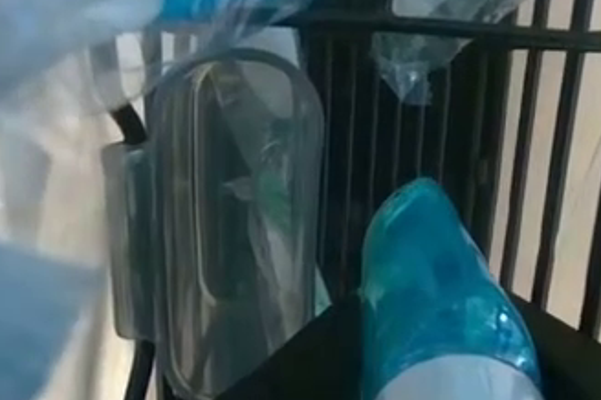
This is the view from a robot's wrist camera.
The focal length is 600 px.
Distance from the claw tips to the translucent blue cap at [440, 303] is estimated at 28 mm.
